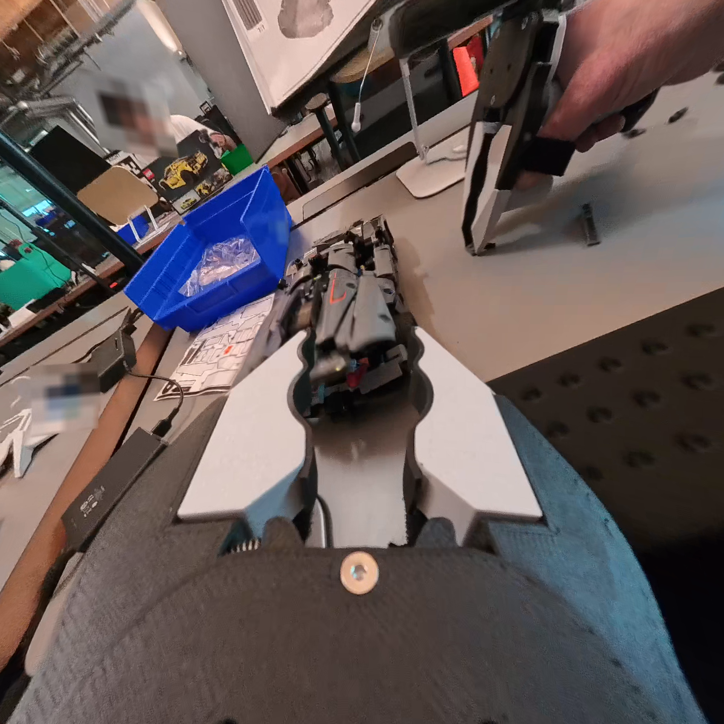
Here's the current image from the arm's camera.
extra camera distance pixel x=249, y=294 compared to pixel x=421, y=432 (centimetres): 37
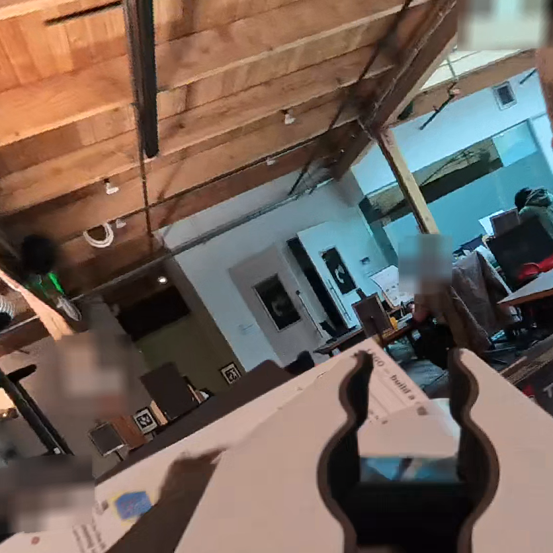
extra camera distance pixel x=133, y=96 compared to pixel x=479, y=458 (centimetres): 454
